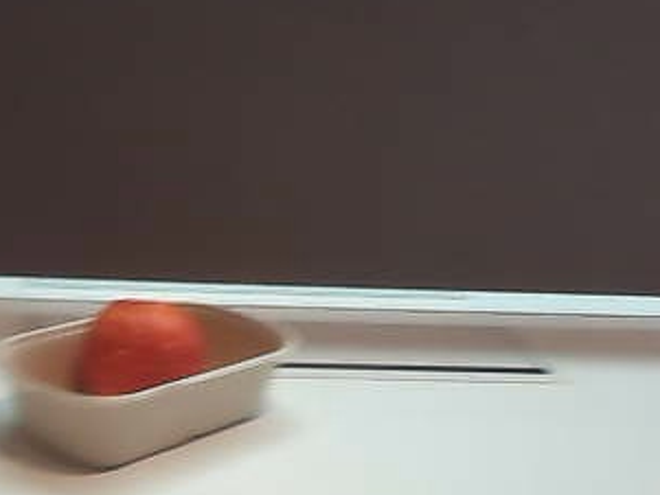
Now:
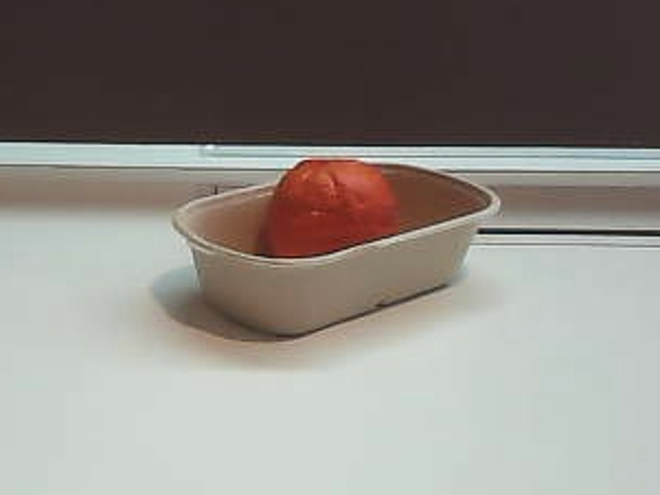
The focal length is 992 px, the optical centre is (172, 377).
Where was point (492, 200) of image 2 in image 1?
[288, 340]
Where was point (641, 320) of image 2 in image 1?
[419, 450]
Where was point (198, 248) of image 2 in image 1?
[16, 385]
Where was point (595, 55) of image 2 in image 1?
[375, 209]
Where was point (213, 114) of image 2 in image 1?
[33, 250]
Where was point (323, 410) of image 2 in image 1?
out of view
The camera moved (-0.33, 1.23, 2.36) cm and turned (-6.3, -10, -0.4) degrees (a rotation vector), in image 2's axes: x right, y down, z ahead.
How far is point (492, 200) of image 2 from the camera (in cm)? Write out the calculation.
Match in image 1: (288, 340)
Lens distortion: small
With the camera's turn undone = (288, 340) rotated by (6.3, 10, 0.4) degrees = (472, 228)
Disparity in y = 228 - 200 = 28 px
Pixels from centre = 228 - 377 = -149 px
Depth = (focal length * move down - pixels from centre * move ahead) / disparity = (992 * 1.23 - (-149) * 2.36) / 28 = (1220.16 - (-351.64)) / 28 = 1571.8 / 28 = 56.1 cm
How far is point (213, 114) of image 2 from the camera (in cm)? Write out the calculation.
Match in image 1: (33, 250)
Lens distortion: small
With the camera's turn undone = (33, 250) rotated by (6.3, 10, 0.4) degrees = (207, 138)
Disparity in y = 138 - 114 = 24 px
Pixels from centre = 138 - 377 = -239 px
Depth = (focal length * move down - pixels from centre * move ahead) / disparity = (992 * 1.23 - (-239) * 2.36) / 24 = (1220.16 - (-564.04)) / 24 = 1784.2 / 24 = 74.3 cm
